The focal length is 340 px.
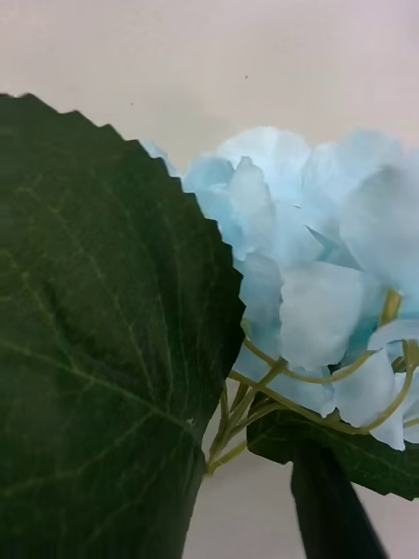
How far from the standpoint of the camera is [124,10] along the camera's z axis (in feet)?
0.416

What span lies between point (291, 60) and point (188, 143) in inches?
2.33

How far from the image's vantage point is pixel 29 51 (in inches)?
4.73

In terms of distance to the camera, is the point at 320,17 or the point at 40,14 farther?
the point at 320,17

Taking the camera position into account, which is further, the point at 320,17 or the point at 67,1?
the point at 320,17

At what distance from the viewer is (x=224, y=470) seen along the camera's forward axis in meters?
0.165

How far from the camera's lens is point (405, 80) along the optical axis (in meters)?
0.164

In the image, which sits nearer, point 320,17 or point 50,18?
point 50,18

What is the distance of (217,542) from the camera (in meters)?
0.170

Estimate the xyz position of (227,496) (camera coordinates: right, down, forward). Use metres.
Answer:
(0.010, 0.107, 0.167)

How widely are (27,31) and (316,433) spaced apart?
6.73 inches

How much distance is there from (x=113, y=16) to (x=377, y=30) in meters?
0.118

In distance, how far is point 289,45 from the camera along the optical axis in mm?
146

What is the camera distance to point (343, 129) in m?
0.158

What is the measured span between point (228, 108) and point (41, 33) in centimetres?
7.3

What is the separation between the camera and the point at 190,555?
0.546ft

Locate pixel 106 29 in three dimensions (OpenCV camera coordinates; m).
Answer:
(-0.038, -0.093, 0.126)

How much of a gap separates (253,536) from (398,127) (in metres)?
0.219

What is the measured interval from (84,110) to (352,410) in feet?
0.453

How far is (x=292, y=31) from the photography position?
0.145 m

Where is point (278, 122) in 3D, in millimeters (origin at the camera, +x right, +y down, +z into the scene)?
(31, -69, 149)
